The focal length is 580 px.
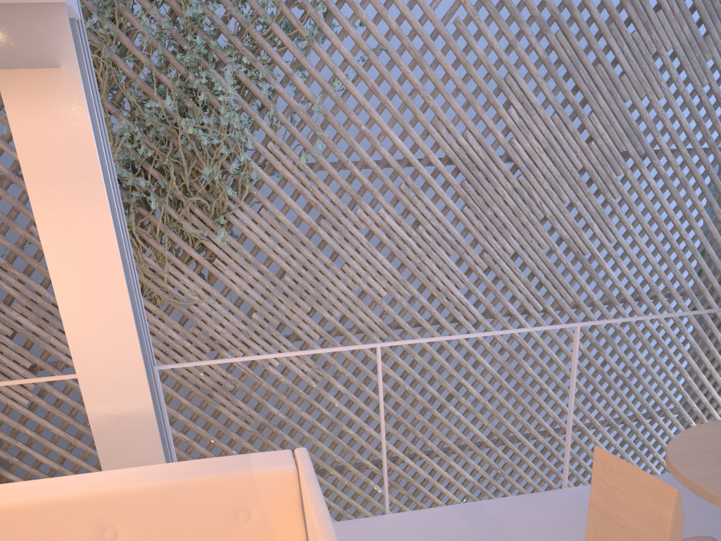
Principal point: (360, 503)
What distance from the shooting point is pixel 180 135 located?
2437 mm

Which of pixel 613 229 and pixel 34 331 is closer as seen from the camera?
pixel 34 331

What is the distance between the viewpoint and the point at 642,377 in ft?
12.1

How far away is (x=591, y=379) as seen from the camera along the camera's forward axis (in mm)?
3588

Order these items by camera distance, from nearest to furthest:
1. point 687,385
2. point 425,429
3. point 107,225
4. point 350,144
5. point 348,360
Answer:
point 107,225 < point 350,144 < point 348,360 < point 425,429 < point 687,385

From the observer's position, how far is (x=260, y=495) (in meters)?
1.10

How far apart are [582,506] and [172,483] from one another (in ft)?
3.75

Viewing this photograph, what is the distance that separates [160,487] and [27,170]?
69cm

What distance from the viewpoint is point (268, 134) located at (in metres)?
2.59

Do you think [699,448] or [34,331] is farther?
[34,331]

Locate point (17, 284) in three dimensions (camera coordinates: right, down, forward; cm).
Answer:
(-149, -95, 252)

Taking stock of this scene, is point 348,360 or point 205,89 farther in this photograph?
point 348,360

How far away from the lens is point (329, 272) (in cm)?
289

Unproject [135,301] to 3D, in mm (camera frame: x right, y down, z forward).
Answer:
(-521, -469, 1343)

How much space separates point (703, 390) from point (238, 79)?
3397 millimetres

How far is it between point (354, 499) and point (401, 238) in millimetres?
1446

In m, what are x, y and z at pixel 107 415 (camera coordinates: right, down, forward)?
(-0.59, -0.20, 1.35)

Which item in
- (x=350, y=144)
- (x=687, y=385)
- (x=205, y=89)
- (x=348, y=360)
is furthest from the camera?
(x=687, y=385)

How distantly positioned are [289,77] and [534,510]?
2.24 meters

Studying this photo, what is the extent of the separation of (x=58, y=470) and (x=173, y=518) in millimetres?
2126

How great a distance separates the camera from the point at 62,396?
2736 mm

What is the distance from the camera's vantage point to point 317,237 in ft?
13.2

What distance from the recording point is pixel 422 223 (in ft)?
9.64
